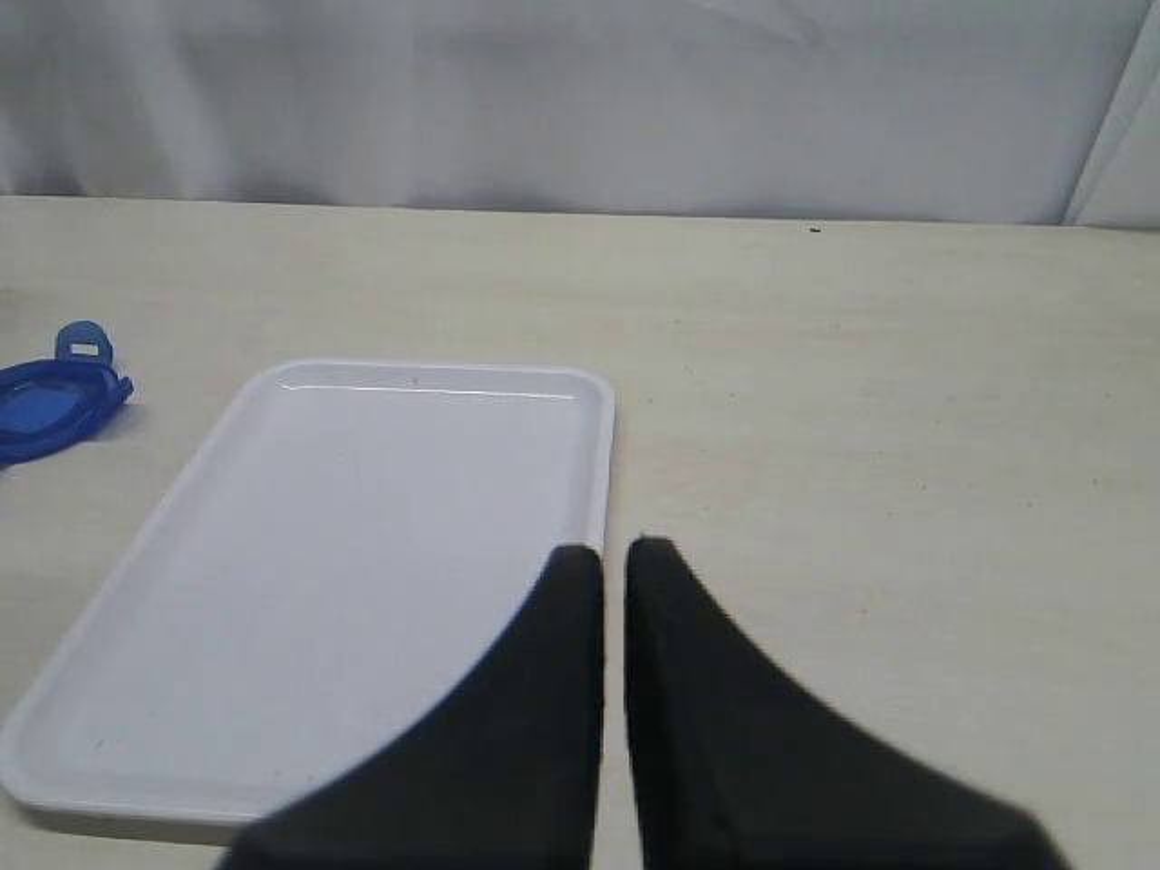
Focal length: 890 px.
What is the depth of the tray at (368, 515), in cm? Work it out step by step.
Physical size ≈ 29.1 cm
Opposite edges: (59, 811), (527, 368)
Size in the image = √((527 - 59)² + (811 - 368)²) = 644 px
Depth = focal length · physical size / size in the image = 890 · 29.1 / 644 = 40.2 cm
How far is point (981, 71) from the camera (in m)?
0.619
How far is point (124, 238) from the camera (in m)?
0.691
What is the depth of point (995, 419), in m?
0.481
